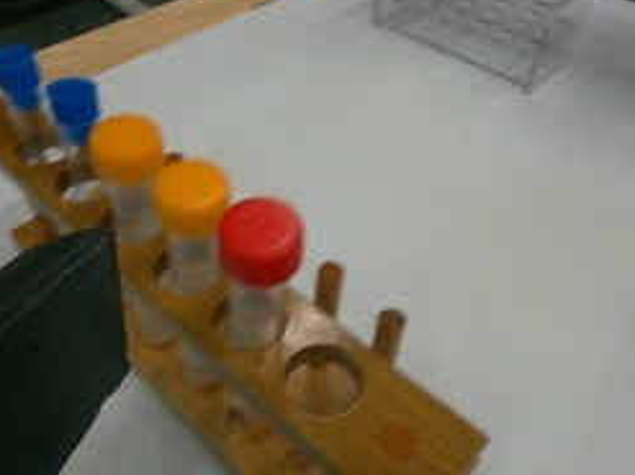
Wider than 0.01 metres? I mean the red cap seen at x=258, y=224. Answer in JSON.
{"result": true}
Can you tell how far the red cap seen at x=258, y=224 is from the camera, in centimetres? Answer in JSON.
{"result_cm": 13.9}
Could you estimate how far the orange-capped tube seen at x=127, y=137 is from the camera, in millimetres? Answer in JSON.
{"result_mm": 165}
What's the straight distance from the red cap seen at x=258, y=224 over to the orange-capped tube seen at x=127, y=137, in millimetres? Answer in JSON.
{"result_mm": 56}
